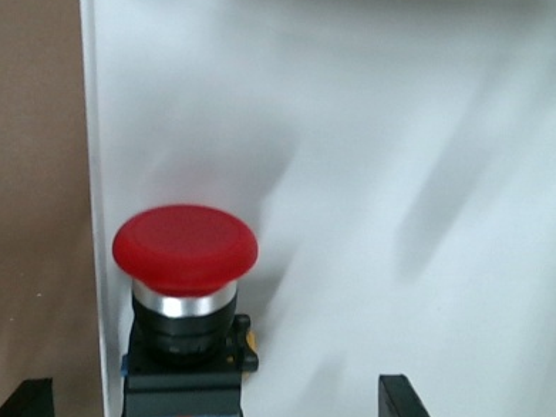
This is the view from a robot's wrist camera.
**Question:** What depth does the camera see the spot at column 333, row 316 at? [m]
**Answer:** 0.214

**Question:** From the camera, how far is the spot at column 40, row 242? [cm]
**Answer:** 31.6

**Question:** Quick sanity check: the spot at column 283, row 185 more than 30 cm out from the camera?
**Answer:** No

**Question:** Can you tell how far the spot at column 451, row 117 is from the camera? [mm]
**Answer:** 184

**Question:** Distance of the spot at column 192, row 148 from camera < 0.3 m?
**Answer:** Yes

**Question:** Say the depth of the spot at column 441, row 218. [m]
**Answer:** 0.201

